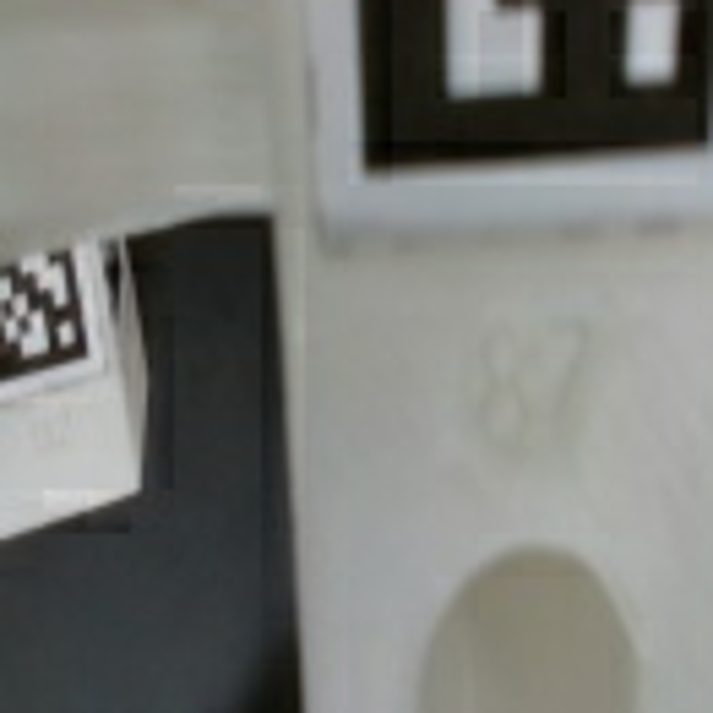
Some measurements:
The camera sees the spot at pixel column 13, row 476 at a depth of 17.9 cm.
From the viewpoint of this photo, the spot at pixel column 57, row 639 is 23.8 cm away.
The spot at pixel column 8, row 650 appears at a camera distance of 23.8 cm.
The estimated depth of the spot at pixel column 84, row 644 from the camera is 24.0 cm.
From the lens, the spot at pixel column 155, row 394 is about 22.3 cm away.
